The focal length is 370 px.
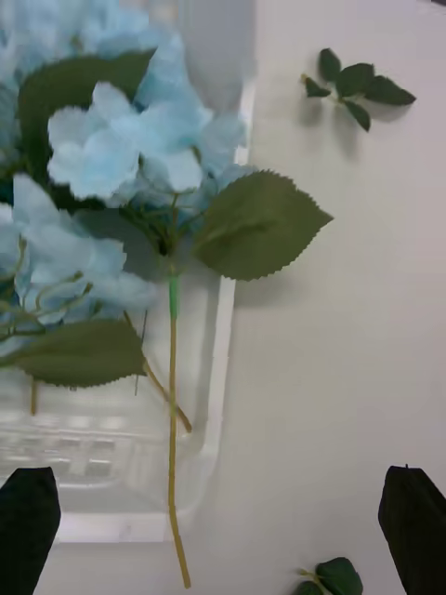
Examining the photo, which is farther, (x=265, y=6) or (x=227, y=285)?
(x=265, y=6)

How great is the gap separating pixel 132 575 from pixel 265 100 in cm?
45.3

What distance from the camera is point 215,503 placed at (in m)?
0.318

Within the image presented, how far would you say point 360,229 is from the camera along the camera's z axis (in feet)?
1.247

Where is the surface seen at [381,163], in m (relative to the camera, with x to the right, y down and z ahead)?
(0.175, -0.147, 0.396)

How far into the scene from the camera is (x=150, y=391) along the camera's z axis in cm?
30.5

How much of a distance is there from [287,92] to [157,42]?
0.174 meters

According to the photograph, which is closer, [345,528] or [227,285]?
[227,285]

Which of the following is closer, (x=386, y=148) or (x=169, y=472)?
(x=169, y=472)

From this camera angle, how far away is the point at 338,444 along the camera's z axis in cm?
34.9

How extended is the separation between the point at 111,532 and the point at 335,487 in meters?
0.237

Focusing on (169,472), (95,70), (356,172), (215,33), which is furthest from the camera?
(356,172)

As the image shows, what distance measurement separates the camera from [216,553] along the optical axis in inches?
12.34

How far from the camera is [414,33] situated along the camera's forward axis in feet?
1.396

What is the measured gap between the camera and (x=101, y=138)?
20.7 cm

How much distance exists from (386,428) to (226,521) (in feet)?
0.592

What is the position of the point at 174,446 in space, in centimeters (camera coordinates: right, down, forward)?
(-3.5, 11.2, 27.2)

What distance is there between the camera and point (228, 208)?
26.2cm

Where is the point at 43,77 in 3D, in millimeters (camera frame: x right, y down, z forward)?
(-99, -123, 201)

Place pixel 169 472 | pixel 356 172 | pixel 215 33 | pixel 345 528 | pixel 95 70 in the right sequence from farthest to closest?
1. pixel 356 172
2. pixel 345 528
3. pixel 215 33
4. pixel 169 472
5. pixel 95 70

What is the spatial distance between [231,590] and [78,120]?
0.384 m

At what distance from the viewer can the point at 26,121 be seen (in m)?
0.210

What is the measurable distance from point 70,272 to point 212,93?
233mm
